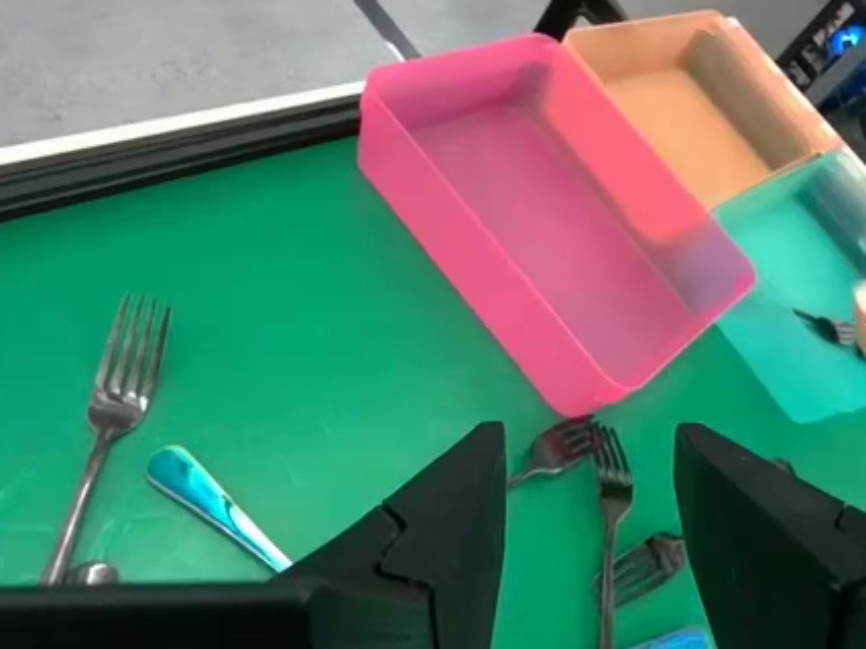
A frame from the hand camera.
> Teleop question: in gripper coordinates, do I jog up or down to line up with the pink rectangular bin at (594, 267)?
down
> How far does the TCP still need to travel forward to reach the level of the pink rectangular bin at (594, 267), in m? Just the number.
0.396
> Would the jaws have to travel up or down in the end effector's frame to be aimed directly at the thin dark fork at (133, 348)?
down
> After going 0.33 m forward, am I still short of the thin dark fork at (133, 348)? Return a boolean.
False
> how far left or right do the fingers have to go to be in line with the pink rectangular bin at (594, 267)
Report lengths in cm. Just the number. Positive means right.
3.7
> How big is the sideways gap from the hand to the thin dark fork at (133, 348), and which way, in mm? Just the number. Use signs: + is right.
-207
